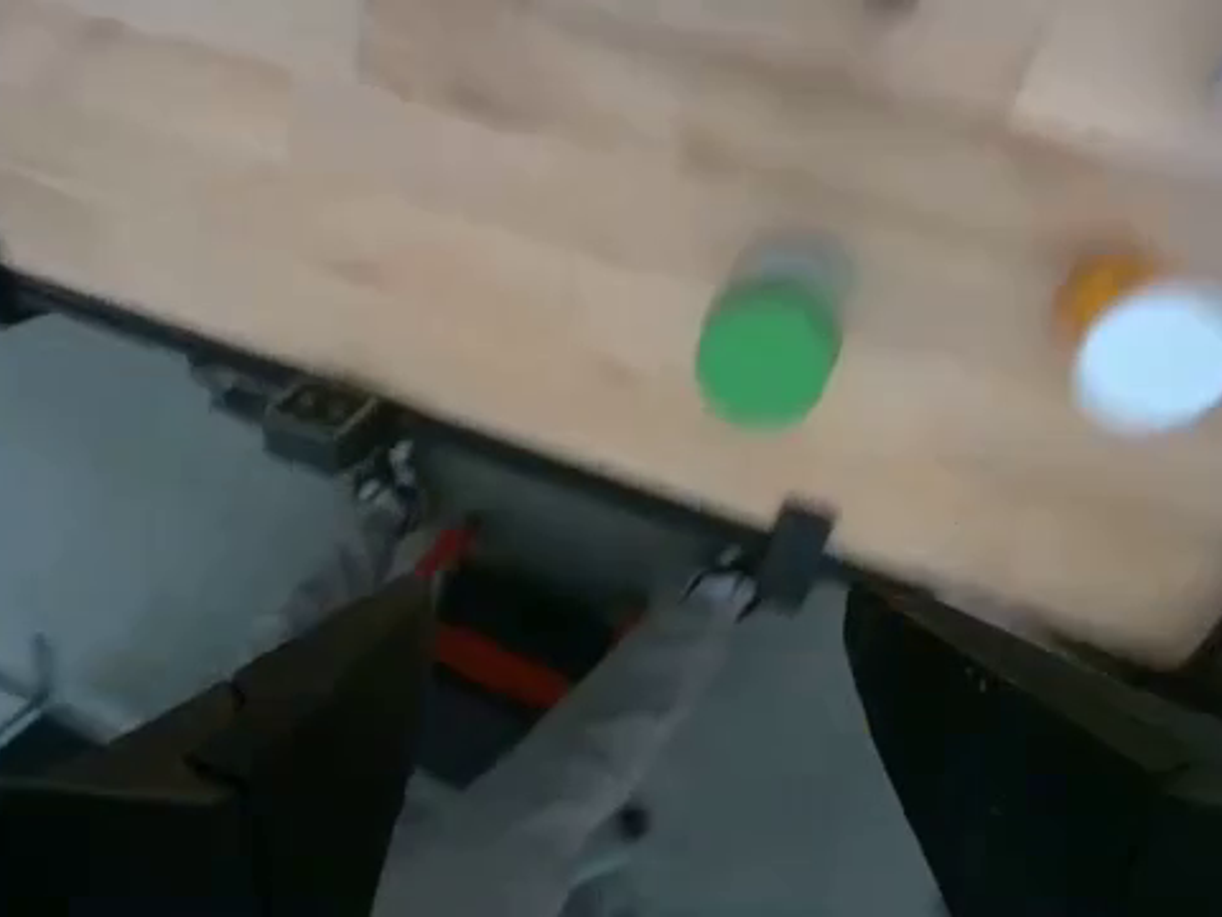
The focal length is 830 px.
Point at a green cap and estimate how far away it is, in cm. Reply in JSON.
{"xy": [767, 352], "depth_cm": 27.0}
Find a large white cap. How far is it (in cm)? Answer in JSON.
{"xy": [1169, 347], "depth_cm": 25.5}
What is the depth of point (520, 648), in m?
1.347
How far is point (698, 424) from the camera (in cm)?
39.5
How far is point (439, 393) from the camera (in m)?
0.435
